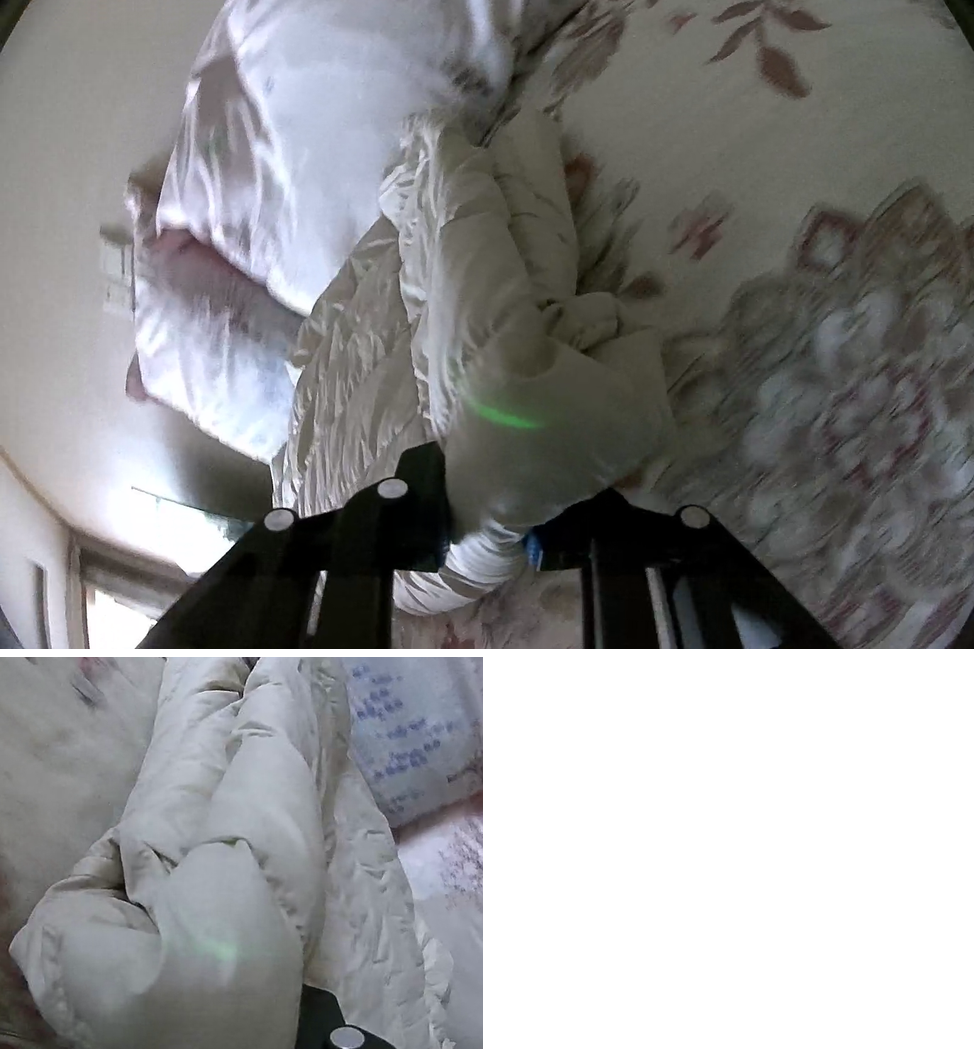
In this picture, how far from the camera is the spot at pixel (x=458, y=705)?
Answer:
About 329 mm.
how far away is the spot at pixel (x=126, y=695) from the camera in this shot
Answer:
About 194 mm.
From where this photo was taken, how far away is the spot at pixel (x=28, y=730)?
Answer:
About 136 mm.
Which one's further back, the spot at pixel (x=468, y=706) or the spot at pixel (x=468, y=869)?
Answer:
The spot at pixel (x=468, y=869).
